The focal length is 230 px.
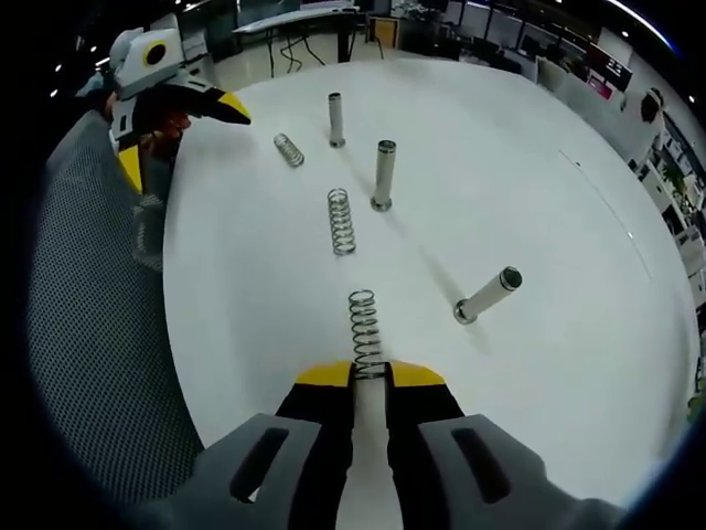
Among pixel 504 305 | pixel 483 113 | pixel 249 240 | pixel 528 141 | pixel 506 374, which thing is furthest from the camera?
pixel 483 113

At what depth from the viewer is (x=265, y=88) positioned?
33.6cm

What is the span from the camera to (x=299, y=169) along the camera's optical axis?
206 millimetres

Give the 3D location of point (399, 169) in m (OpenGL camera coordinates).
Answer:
(0.036, 0.087, -0.205)

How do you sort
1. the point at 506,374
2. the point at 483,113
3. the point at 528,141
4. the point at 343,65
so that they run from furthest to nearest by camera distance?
the point at 343,65 → the point at 483,113 → the point at 528,141 → the point at 506,374

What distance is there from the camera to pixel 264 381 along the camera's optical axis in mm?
120

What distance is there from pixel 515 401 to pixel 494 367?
0.106ft

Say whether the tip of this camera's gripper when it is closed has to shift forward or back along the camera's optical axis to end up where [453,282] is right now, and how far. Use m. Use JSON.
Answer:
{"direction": "forward", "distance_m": 0.027}

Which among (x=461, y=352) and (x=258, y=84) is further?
(x=258, y=84)

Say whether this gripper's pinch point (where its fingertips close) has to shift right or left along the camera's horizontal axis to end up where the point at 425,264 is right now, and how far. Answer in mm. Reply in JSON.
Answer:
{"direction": "right", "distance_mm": 40}

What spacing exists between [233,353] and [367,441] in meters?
0.099

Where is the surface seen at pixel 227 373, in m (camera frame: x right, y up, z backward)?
(-0.086, -0.071, -0.121)

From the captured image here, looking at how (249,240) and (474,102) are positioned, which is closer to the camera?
(249,240)

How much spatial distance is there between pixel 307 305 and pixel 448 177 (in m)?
0.170

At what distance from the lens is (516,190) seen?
0.662ft

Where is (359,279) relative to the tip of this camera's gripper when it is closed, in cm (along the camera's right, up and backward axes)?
(-0.6, 5.1, -2.7)

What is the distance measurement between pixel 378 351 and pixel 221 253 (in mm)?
139

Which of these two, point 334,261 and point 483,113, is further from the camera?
point 483,113

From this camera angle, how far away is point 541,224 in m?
0.181

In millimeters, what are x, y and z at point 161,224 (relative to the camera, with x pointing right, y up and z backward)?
(-224, 42, -189)

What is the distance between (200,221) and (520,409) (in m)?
0.300

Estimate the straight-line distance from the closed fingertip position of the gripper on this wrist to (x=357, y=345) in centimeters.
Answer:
1.6

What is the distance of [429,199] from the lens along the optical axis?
0.188 meters

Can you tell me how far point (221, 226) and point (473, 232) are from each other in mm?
211

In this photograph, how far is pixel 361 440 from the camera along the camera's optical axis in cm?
10.5

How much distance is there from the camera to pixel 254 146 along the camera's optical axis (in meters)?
0.231

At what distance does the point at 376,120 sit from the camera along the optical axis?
25.2 centimetres
